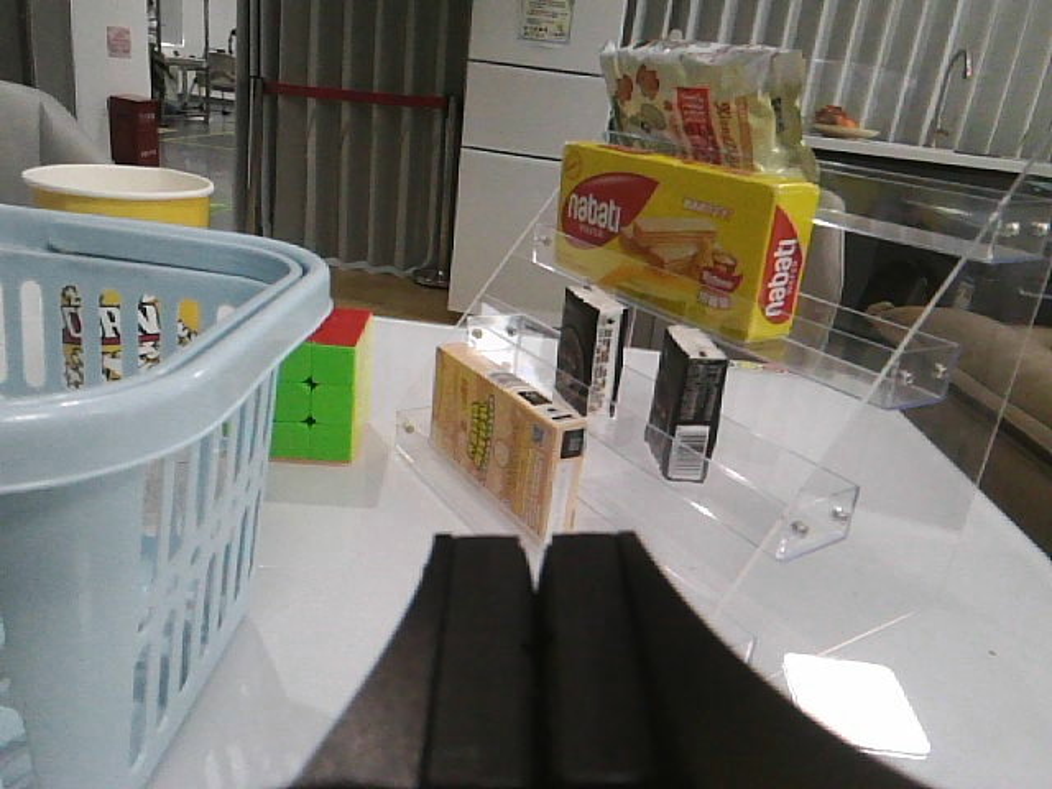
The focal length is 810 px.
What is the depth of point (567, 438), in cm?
47.7
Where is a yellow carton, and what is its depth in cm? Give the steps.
Pixel: (696, 239)
Opposite edges: (667, 309), (694, 161)
Span in the image = sqrt((694 - 667)**2 + (309 - 161)**2) = 150 px
Physical span ~ 9.1 cm
Distance from the camera = focal length * physical span / span in the image = 810 * 9.1 / 150 = 49.1 cm
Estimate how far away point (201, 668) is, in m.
0.35
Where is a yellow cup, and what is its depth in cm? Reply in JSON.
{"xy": [176, 201], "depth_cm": 53.6}
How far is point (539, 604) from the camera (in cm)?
9.9
